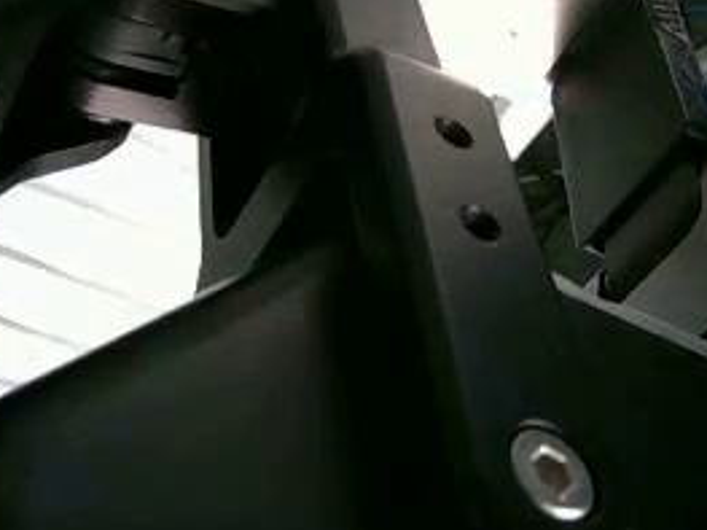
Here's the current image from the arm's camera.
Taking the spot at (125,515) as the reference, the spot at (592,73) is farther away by 9.0 centimetres.
